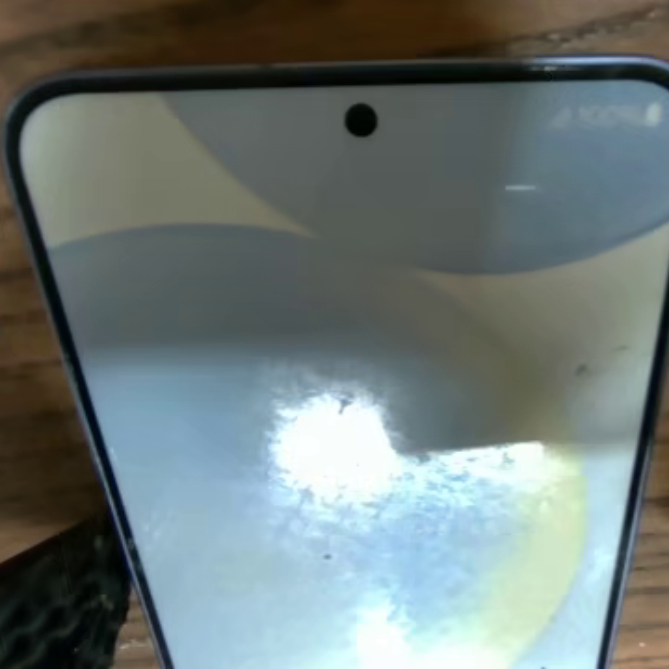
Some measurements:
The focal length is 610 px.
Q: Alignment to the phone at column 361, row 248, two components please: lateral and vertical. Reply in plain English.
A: Needs 0.2 inches to the left and 2.0 inches up to point at the phone at column 361, row 248.
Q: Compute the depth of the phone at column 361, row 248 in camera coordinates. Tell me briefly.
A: Approximately 2.7 inches.
